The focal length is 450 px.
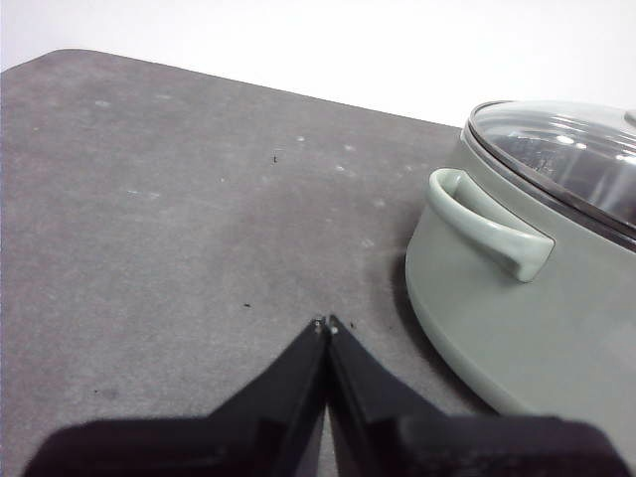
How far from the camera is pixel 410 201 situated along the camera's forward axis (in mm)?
490

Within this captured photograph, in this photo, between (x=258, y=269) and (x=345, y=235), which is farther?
(x=345, y=235)

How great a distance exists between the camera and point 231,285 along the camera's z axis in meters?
0.313

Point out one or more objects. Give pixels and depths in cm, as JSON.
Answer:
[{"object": "lid", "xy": [566, 149], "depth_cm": 33.6}]

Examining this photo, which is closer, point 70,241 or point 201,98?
point 70,241

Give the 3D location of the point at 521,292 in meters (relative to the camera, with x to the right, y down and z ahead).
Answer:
(0.096, 0.026, 0.222)

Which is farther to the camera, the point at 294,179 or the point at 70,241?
the point at 294,179

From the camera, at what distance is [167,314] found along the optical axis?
278 mm

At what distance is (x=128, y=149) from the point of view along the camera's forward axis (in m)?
0.445

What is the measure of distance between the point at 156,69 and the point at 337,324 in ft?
2.186

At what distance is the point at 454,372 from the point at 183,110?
45.2cm

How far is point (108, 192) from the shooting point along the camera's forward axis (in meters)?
0.375

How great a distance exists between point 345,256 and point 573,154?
0.189 meters

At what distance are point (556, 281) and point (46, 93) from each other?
1.810 feet

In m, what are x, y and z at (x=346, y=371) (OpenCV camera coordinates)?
(0.004, 0.028, 0.095)

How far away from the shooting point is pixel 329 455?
22.7cm

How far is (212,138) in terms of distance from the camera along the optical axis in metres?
0.510

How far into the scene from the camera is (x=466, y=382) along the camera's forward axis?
0.263 meters
